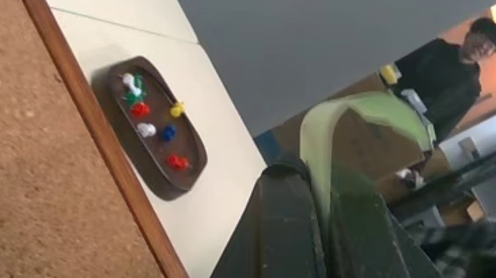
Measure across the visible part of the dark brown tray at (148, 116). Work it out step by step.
Real span: about 9.0 cm
Edge pixels: (120, 62), (187, 191)
Span in the image = sqrt((187 - 120)^2 + (191 - 62)^2) = 145 px
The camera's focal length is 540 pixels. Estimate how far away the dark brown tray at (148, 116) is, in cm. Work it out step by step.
Distance = focal length * real span / span in the image = 540 * 9.0 / 145 = 33.5 cm
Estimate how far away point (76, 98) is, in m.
0.257
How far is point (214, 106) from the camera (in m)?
0.514
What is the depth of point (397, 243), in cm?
7.2
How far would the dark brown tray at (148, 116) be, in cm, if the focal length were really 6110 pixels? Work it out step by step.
Distance = focal length * real span / span in the image = 6110 * 9.0 / 145 = 379.2 cm
